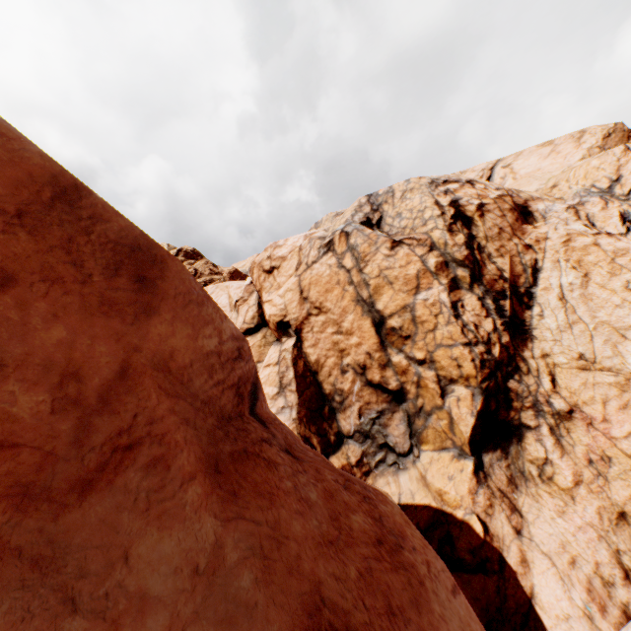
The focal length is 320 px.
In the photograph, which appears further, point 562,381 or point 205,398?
point 562,381

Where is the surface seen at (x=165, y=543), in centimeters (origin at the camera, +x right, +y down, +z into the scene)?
(-78, 118, 163)

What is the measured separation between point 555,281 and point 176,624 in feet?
75.4

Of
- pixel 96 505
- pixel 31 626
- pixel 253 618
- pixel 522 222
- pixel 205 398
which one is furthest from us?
pixel 522 222

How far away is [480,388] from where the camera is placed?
1608 centimetres

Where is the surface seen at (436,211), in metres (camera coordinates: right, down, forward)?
(7.47, -6.43, 19.52)

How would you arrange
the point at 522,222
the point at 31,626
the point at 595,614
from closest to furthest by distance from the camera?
1. the point at 31,626
2. the point at 595,614
3. the point at 522,222

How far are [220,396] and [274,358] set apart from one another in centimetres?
1910

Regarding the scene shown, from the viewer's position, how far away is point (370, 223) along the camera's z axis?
2128cm

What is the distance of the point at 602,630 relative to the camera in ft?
35.5

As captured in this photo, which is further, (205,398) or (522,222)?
(522,222)

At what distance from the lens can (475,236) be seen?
63.6 feet

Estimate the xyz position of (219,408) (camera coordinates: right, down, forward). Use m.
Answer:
(-0.84, 0.81, 2.76)

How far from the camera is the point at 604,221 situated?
20953mm

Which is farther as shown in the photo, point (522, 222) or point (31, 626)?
point (522, 222)

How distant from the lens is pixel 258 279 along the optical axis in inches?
1021

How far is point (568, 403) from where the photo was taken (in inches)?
624

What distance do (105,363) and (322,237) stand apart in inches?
870

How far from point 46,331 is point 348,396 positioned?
1926 centimetres

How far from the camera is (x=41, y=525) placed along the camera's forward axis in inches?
52.2

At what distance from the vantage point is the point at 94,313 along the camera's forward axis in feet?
5.99

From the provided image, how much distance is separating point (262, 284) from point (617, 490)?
77.1ft

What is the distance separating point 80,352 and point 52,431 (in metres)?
0.40
